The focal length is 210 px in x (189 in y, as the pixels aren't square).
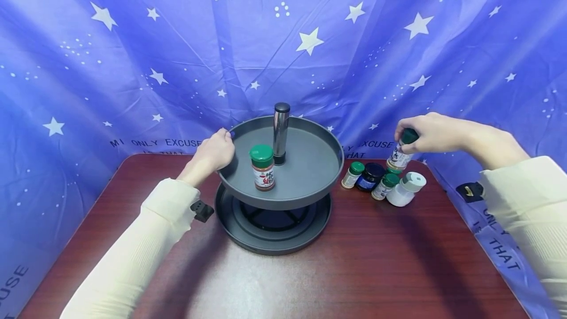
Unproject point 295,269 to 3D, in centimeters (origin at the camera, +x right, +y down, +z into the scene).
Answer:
(4.1, 27.4, 46.8)

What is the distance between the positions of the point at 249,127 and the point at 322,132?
0.544 ft

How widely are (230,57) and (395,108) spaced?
0.420 metres

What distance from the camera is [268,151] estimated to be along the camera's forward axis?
0.319 m

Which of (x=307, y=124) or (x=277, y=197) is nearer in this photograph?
(x=277, y=197)

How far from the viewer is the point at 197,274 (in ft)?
1.474

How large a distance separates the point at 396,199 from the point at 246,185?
17.08 inches

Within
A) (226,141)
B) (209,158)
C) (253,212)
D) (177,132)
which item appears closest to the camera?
(209,158)

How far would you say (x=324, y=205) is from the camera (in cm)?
58.1

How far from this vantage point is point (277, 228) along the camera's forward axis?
1.709 ft

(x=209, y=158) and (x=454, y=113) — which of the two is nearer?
(x=209, y=158)

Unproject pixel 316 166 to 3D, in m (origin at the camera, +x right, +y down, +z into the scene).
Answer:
(0.080, 0.016, 0.418)

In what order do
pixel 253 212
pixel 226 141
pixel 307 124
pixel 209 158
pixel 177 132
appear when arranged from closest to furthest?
pixel 209 158 → pixel 226 141 → pixel 307 124 → pixel 253 212 → pixel 177 132

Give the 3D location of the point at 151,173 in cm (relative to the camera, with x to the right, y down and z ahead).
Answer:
(-36.1, 4.5, 60.0)

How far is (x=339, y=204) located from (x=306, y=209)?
103 millimetres

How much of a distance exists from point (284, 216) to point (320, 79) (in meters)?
0.375

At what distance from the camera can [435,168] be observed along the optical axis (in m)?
0.665

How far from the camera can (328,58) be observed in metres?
0.419

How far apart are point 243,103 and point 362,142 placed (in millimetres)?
395

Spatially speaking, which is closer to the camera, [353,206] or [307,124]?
[307,124]

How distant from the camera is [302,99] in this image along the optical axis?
492 mm

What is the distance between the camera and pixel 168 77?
0.466 metres

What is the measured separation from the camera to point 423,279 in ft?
1.516
